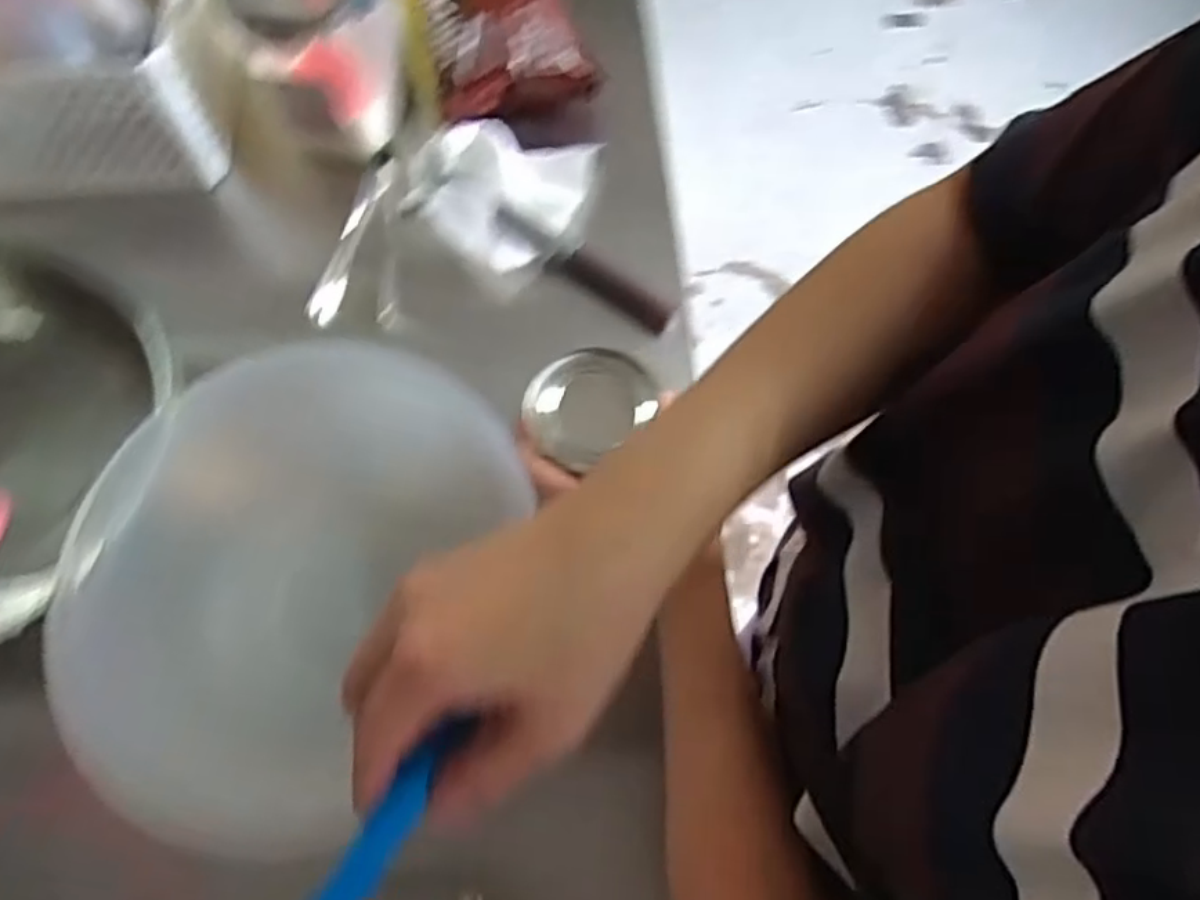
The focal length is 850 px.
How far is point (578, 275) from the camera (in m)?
0.610
